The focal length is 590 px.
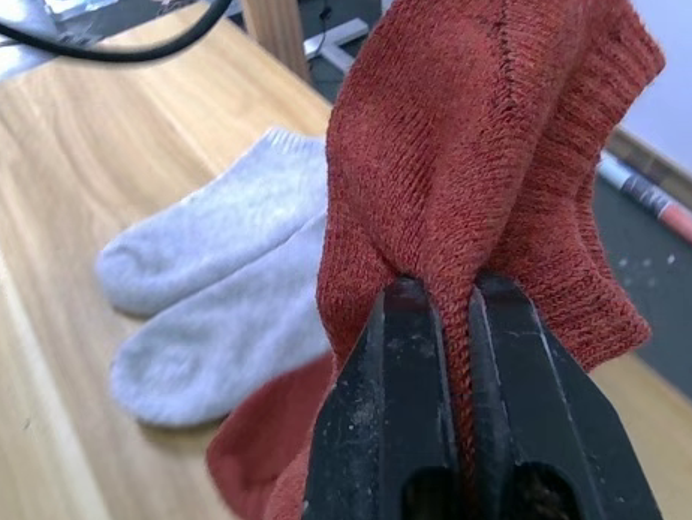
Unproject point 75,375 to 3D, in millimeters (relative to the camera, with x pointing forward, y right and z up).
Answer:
(325, -143, -61)

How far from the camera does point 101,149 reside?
44.4 centimetres

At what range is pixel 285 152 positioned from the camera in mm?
402

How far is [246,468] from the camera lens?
25.4cm

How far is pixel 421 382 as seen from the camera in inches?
2.64

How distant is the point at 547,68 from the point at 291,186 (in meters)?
0.298

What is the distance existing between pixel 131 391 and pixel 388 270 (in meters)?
0.231

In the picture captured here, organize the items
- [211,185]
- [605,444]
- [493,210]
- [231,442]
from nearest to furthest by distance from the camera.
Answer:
[605,444]
[493,210]
[231,442]
[211,185]

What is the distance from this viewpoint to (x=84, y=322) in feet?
1.132

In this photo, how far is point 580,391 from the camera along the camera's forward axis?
0.220 feet

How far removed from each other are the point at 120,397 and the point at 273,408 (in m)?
0.076

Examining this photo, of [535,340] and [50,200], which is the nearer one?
[535,340]

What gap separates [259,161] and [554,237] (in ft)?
1.054

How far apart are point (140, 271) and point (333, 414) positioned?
0.991 ft

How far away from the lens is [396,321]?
3.17 inches

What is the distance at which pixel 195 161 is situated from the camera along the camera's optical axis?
0.421 meters

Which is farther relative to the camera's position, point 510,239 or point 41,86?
point 41,86

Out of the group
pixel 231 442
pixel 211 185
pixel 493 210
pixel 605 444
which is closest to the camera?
pixel 605 444

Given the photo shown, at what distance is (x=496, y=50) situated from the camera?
92mm

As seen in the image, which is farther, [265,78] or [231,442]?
[265,78]

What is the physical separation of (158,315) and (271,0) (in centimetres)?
30.2

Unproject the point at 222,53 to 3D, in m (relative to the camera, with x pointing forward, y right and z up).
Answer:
(0.506, -0.108, 0.181)

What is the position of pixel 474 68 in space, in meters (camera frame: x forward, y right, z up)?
(0.094, 0.021, 0.032)
